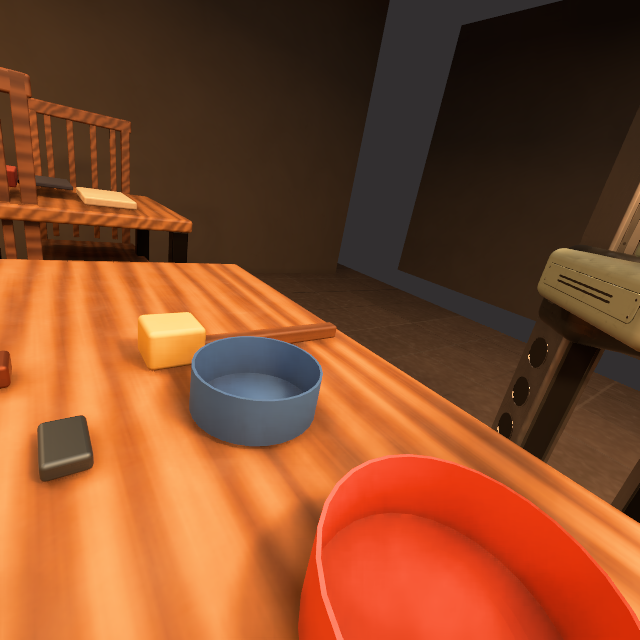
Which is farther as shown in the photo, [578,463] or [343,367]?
[578,463]

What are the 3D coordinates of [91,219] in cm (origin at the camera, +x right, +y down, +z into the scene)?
(-77.3, -34.0, 118.8)

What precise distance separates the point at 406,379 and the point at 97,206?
4.440ft

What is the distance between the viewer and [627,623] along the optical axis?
0.161 metres

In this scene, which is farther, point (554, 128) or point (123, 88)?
point (554, 128)

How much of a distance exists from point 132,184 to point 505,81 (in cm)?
425.1

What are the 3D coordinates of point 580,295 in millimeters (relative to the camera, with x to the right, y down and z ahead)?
(376, -35, 507)

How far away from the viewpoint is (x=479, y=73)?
14.224 ft

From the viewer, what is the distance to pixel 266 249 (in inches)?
147.88

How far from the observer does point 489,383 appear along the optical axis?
227.3 centimetres

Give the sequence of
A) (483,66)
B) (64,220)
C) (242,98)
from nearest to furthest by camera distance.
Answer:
(64,220), (242,98), (483,66)

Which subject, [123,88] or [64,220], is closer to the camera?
[64,220]

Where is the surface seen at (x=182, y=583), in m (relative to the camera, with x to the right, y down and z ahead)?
(-0.074, 0.142, 0.189)

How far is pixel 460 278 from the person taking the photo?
4740 mm

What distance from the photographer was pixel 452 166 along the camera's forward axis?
4.708 meters

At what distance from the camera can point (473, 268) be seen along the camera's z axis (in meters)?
4.587

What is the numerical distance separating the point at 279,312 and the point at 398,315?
9.222 ft

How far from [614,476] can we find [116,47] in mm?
3890

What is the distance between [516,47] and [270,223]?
3468mm

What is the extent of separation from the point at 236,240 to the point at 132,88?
1.410 meters

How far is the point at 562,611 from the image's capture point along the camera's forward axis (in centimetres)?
19.5

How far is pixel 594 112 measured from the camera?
11.432 feet

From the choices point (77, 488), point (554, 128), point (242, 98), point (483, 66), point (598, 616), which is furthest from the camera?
point (483, 66)
